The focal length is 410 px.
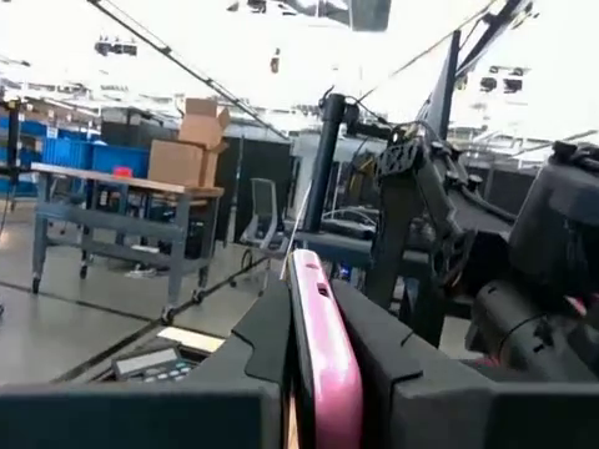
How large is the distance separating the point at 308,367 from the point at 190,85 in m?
5.973

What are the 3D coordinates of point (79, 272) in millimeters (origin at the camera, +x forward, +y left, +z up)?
(4205, 2395, -523)

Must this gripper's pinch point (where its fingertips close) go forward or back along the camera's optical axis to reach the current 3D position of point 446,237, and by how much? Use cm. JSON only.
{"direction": "forward", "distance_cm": 25.7}

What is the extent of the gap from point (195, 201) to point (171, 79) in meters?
2.796

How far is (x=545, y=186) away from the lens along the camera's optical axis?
0.811 ft

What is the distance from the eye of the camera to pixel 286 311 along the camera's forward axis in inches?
3.34

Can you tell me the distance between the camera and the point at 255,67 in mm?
5309

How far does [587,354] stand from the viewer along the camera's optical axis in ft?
0.687

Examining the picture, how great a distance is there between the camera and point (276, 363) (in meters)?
0.063

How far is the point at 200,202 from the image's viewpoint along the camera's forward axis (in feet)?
11.889

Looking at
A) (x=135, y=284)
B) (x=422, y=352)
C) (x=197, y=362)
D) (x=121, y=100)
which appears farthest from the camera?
(x=121, y=100)

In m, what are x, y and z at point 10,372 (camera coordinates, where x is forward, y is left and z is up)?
(2.144, 1.633, -0.837)

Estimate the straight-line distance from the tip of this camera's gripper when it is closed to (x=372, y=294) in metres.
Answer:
0.518

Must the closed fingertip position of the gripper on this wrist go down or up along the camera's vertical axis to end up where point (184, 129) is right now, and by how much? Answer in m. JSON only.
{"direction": "up", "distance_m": 0.853}

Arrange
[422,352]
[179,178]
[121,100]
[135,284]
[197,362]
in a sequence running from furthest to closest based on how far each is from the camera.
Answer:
[121,100] > [135,284] > [179,178] > [197,362] > [422,352]

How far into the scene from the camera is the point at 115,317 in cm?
320.9

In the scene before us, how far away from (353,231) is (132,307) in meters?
2.861

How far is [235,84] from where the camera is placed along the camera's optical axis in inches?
212.99

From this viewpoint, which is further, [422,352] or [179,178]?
[179,178]

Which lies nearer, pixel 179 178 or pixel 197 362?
pixel 197 362

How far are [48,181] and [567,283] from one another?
3.965 metres

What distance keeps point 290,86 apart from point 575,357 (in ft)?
17.877

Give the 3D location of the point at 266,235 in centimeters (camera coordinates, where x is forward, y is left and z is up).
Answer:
(486.1, 40.8, -12.9)

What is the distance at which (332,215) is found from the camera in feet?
4.571

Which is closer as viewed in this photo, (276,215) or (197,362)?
(197,362)

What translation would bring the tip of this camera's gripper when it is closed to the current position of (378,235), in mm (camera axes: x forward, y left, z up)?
(490, -112, 4)

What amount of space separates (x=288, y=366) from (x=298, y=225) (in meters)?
1.187
